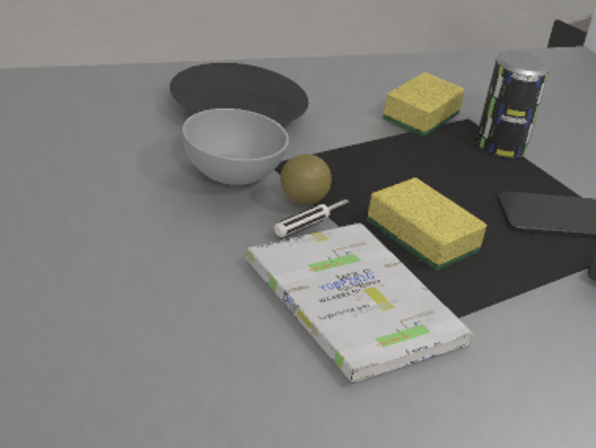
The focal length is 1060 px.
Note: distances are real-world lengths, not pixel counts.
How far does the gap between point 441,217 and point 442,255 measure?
0.05 metres

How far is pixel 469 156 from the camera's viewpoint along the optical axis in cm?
130.4

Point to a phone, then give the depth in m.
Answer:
(566, 216), 1.199 m

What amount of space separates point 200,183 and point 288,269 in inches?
7.53

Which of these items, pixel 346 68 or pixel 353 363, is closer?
pixel 353 363

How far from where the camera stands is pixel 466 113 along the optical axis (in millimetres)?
1407

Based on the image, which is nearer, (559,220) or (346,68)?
(559,220)

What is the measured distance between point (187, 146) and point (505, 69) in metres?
0.39

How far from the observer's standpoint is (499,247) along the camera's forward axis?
1.14 metres

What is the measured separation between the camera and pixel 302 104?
132.3cm

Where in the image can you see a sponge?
(425, 224)

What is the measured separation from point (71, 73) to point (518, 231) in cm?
58.4

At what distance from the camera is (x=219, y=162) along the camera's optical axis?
44.51 inches

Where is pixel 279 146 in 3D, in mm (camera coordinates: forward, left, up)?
(1199, 21, 86)

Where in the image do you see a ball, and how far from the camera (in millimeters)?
(305, 179), 1124 millimeters

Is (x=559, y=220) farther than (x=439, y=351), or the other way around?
(x=559, y=220)

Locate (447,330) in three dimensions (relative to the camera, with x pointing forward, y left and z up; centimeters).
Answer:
(98.5, -13.9, -10.0)

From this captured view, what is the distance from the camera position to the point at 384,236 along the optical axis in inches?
44.44

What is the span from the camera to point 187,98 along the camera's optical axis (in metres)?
1.31

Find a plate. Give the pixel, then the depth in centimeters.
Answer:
[239, 90], 136.2 centimeters

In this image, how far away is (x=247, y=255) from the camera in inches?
41.67
